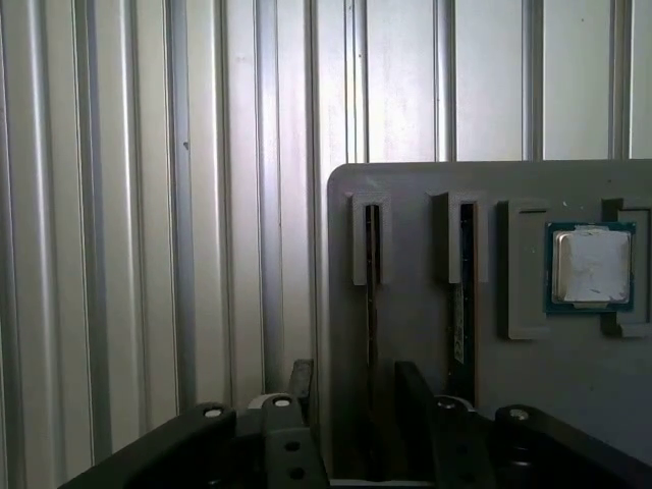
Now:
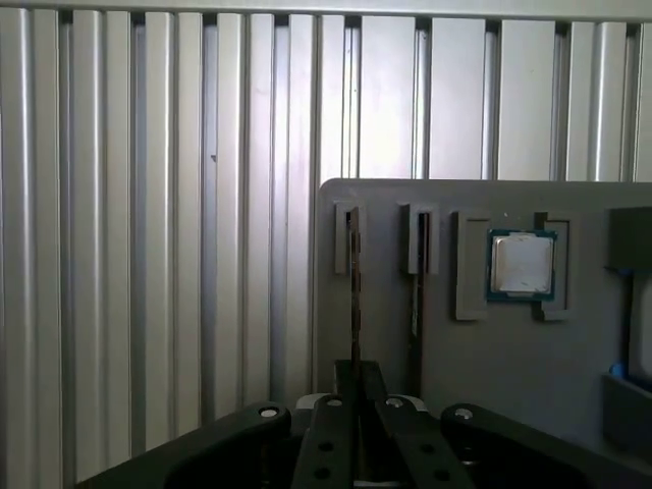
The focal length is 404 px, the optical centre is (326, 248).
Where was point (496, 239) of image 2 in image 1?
[558, 235]
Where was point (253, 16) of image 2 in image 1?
out of view
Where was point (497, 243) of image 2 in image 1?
[559, 241]
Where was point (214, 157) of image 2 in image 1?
[186, 144]
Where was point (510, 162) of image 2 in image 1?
[562, 136]
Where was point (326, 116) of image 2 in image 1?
[325, 87]
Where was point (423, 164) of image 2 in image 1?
[451, 142]
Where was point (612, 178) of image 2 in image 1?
out of view
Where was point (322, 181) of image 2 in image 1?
[323, 169]
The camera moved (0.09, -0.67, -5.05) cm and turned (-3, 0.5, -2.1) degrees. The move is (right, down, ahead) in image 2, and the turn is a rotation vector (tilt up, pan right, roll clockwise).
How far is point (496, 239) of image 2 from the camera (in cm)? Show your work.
Match in image 1: (558, 235)
Lens distortion: small
Corrected for the turn = (558, 235) rotated by (3, -0.5, 2.1) degrees = (555, 222)
Disparity in x = 555 - 496 = 59 px
Pixels from centre = 555 - 326 = 229 px
Depth = (focal length * move right - pixels from centre * move ahead) / disparity = (404 * 0.09 - 229 * (-5.05)) / 59 = (36.36 - (-1156.45)) / 59 = 1192.81 / 59 = 20.2 cm
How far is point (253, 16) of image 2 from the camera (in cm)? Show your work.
Match in image 1: out of view, so can't triangulate
Depth: about 22.2 cm
